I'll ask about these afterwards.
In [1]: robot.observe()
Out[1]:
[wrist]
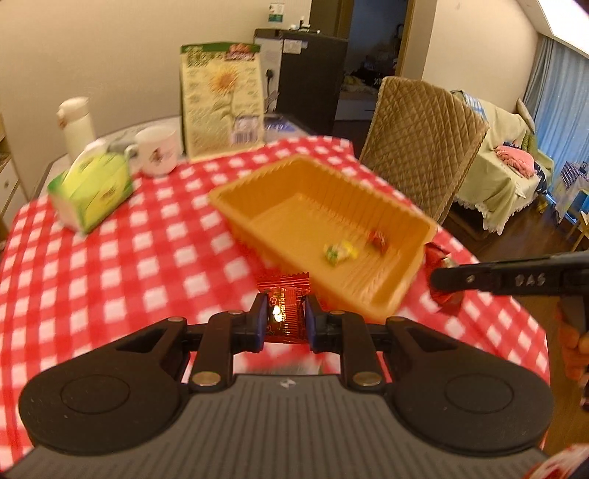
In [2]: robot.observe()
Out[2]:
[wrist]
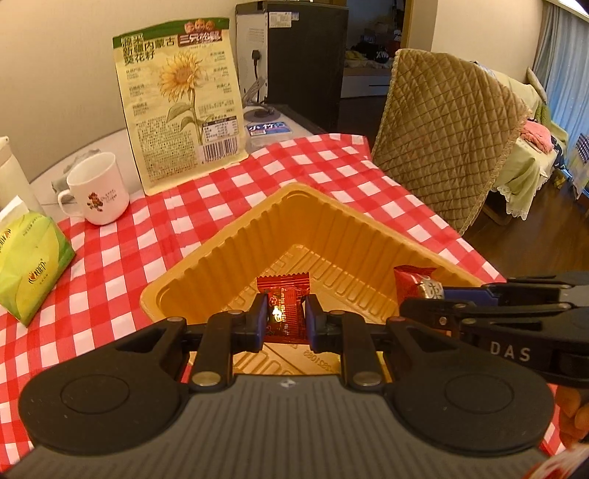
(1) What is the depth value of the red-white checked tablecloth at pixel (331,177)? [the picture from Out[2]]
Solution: The red-white checked tablecloth at pixel (331,177) has a depth from the camera of 17.2 inches.
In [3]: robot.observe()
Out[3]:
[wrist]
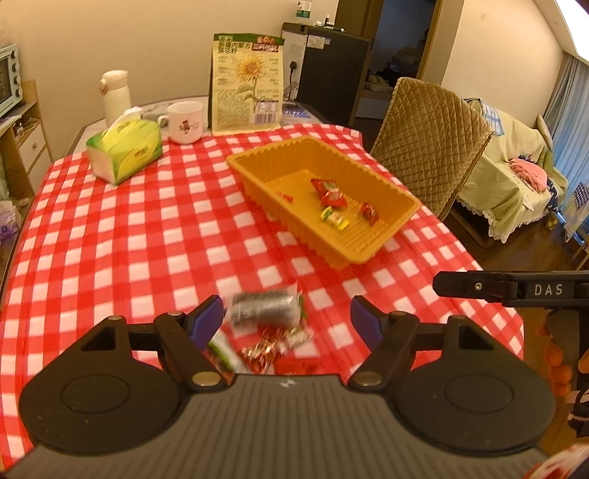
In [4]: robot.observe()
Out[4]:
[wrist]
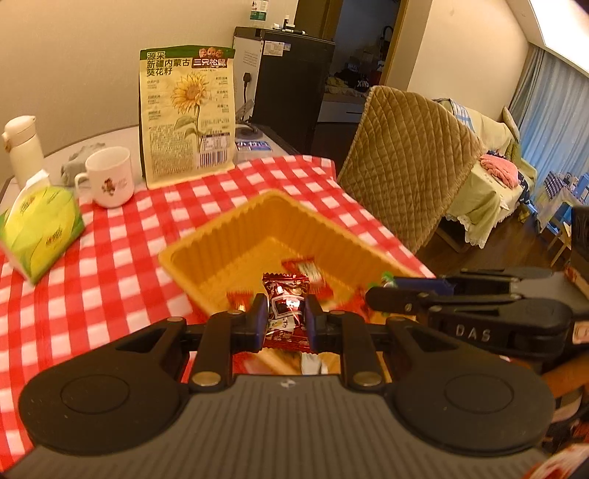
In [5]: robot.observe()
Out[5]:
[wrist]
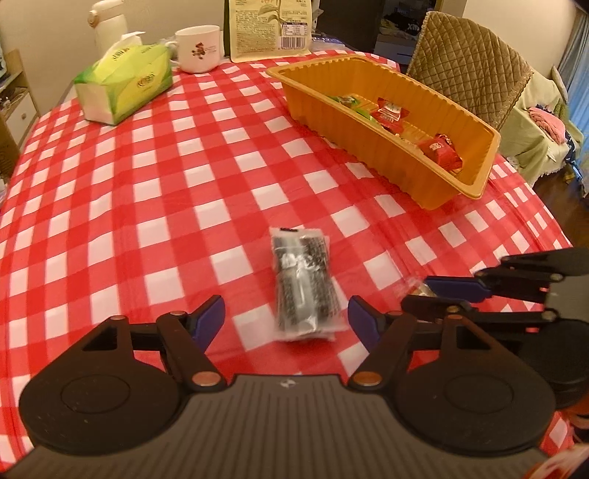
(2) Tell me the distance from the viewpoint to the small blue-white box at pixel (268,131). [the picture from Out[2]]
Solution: The camera is separated from the small blue-white box at pixel (268,131) by 19.2 inches.
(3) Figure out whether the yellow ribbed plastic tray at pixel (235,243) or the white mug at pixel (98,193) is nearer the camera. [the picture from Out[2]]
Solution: Between the white mug at pixel (98,193) and the yellow ribbed plastic tray at pixel (235,243), the one more in the foreground is the yellow ribbed plastic tray.
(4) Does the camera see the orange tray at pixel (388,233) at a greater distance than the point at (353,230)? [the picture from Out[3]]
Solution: no
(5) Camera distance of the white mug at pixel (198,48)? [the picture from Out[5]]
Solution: Relative to the camera, the white mug at pixel (198,48) sits at a depth of 15.2 inches.
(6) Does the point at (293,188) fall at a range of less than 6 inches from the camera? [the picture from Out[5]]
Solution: no
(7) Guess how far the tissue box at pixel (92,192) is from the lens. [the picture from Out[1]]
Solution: The distance from the camera to the tissue box at pixel (92,192) is 13.9 inches.
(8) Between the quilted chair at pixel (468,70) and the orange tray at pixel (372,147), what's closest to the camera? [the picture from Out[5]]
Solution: Of the quilted chair at pixel (468,70) and the orange tray at pixel (372,147), the one in front from the camera's view is the orange tray.
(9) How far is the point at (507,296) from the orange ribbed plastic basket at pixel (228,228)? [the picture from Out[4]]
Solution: The 3D distance between the point at (507,296) and the orange ribbed plastic basket at pixel (228,228) comes to 12.4 inches.
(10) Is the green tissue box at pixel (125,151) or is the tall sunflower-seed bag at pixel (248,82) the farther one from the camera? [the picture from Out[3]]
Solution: Of the green tissue box at pixel (125,151) and the tall sunflower-seed bag at pixel (248,82), the one with the larger depth is the tall sunflower-seed bag.
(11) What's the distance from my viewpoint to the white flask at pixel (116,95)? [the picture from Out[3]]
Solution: From the lens, the white flask at pixel (116,95) is about 18.2 inches away.
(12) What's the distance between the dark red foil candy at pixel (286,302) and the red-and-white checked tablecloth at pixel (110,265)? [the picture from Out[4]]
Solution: From the dark red foil candy at pixel (286,302) to the red-and-white checked tablecloth at pixel (110,265) it is 12.0 inches.
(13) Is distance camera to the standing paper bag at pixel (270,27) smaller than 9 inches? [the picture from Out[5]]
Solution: no
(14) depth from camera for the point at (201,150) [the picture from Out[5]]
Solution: The depth at the point at (201,150) is 11.5 inches.
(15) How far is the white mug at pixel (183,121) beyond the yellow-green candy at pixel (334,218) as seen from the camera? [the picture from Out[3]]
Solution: From the viewpoint, the white mug at pixel (183,121) is farther than the yellow-green candy at pixel (334,218) by approximately 3.8 inches.
